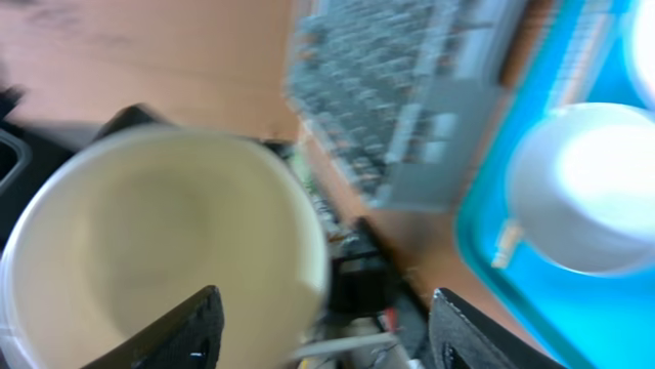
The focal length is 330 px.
Input: What's the depth to point x=596, y=217?
[A] 26.2 cm
[B] 6.3 cm
[C] 12.9 cm
[D] 3.1 cm
Output: A
Input: ok so point x=225, y=38 and point x=479, y=212, which one is further away from the camera in this shot
[A] point x=225, y=38
[B] point x=479, y=212
Output: A
Input: please estimate depth for point x=146, y=59
[A] 80.6 cm
[B] 280.8 cm
[C] 524.2 cm
[D] 150.4 cm
Output: A
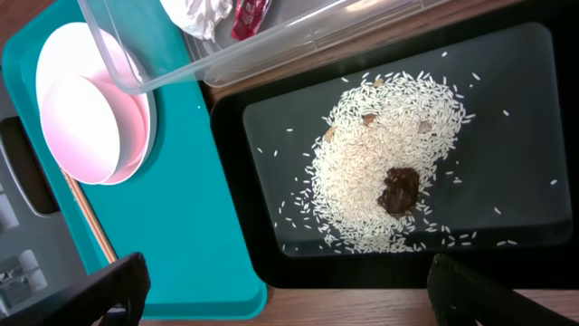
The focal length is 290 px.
Input: What's the depth to point x=71, y=165?
[A] 34.2 cm
[B] 17.6 cm
Output: A
Input: ok so point x=433, y=181 and point x=223, y=224, which one is further away from the camera in this shot
[A] point x=433, y=181
[B] point x=223, y=224
Output: B
Input: please estimate depth for point x=515, y=44
[A] 41.6 cm
[B] 20.5 cm
Output: B
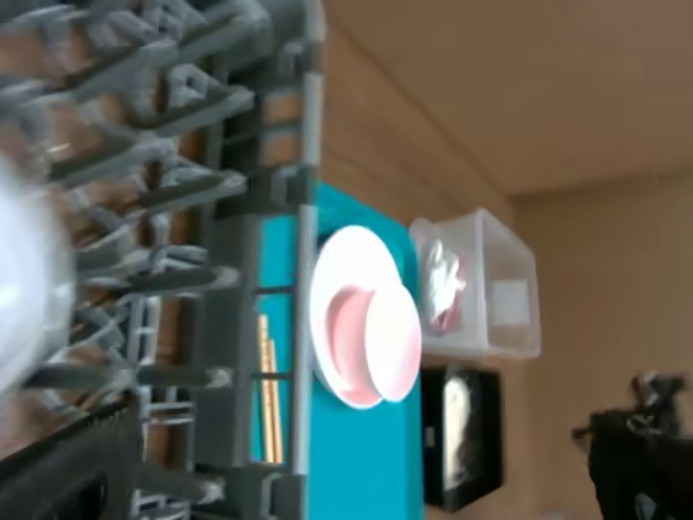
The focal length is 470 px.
Input: What's the depth to point x=113, y=162?
[A] 26.4 cm
[B] 40.5 cm
Output: A
Input: ok so point x=80, y=276 and point x=266, y=107, which one is further away from the camera in this shot
[A] point x=80, y=276
[B] point x=266, y=107
Output: B
Input: please estimate depth for point x=49, y=77
[A] 27.0 cm
[B] 39.8 cm
[C] 58.8 cm
[D] 86.8 cm
Output: A
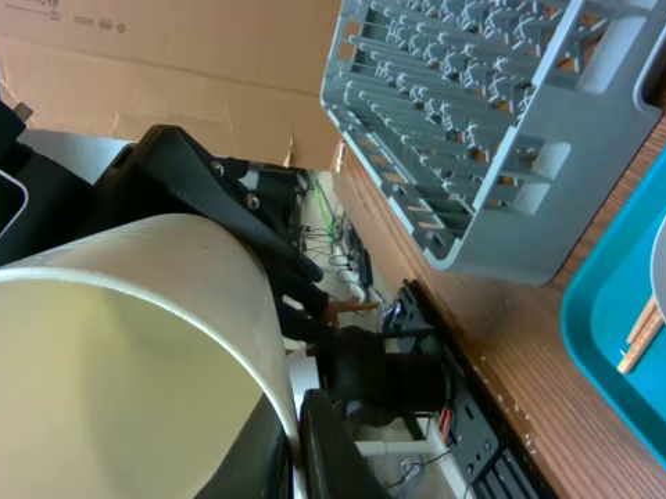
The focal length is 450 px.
Input: What's the depth to point x=147, y=51?
[A] 79.4 cm
[B] 299.2 cm
[C] 123.5 cm
[D] 192.2 cm
Output: A
Input: ok so point x=115, y=36 and point x=475, y=438, which one is further away from the camera in this shot
[A] point x=475, y=438
[B] point x=115, y=36
Output: B
Input: please estimate depth for point x=311, y=422
[A] 29.5 cm
[B] 7.5 cm
[C] 14.9 cm
[D] 58.4 cm
Output: B
